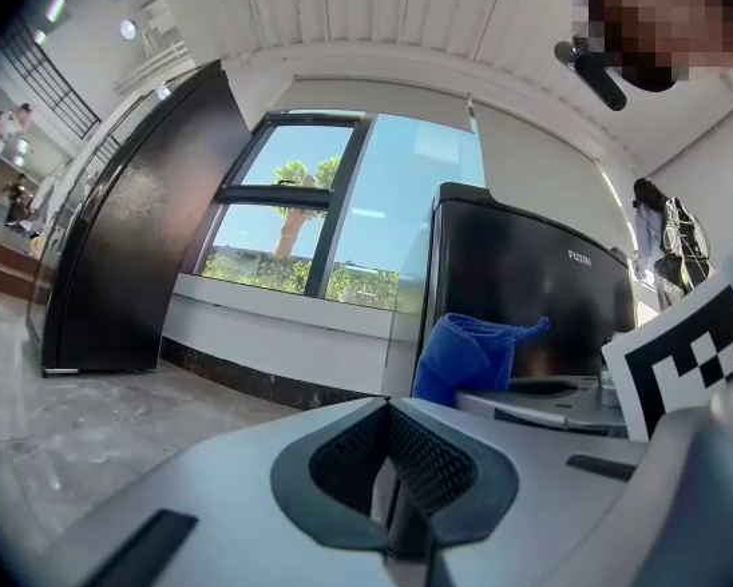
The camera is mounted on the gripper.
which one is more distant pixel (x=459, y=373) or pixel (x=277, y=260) pixel (x=277, y=260)
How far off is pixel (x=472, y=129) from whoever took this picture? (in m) 1.240
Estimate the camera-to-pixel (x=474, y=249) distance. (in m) 0.201
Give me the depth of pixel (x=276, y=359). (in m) 0.671
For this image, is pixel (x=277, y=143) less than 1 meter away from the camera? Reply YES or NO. NO
